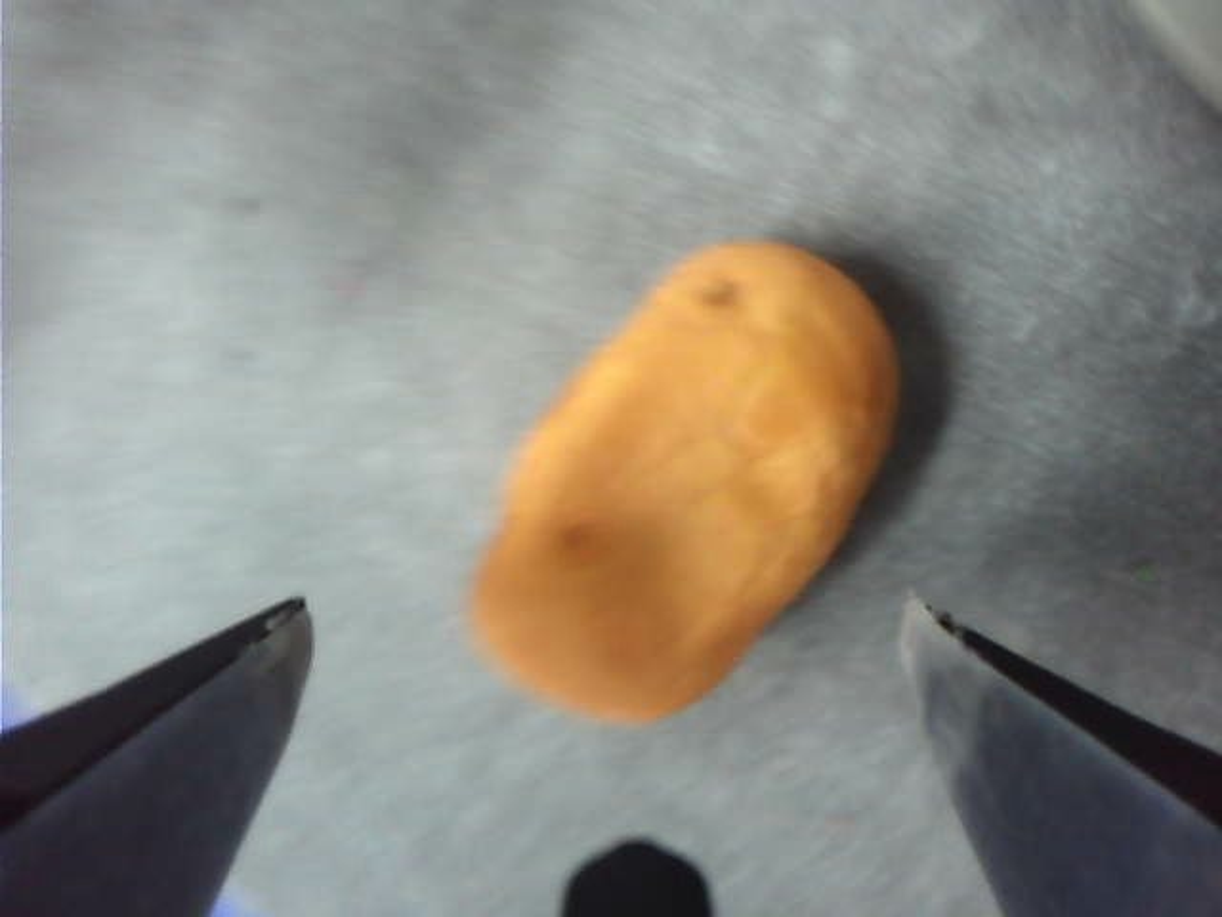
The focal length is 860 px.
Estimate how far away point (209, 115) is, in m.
0.244
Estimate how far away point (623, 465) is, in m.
0.142
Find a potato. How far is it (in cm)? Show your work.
Location: (697, 469)
Opposite edges: (515, 679), (857, 288)
Size in pixels = √((857 − 515)² + (679 − 288)²) = 519 px
Physical size ≈ 9.0 cm
Depth = focal length × physical size ÷ size in pixels = 860 × 9.0 ÷ 519 = 14.9 cm
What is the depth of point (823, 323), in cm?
14.3
